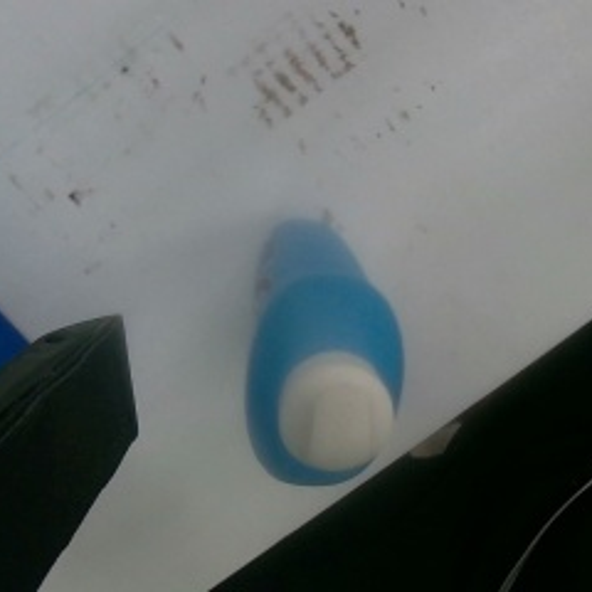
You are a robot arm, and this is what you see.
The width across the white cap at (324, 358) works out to 0.032 m.
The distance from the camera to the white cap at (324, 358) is 0.156 m.
